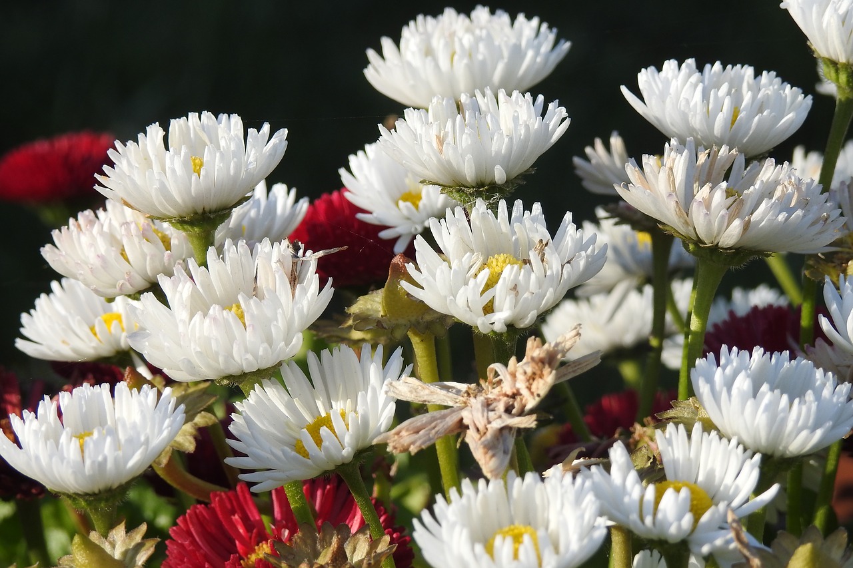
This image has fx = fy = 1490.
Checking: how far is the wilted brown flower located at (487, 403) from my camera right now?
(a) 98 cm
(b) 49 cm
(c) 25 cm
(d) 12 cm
c
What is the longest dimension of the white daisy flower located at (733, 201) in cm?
4 cm.
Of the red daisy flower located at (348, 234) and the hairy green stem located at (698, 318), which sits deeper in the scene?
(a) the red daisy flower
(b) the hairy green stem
a
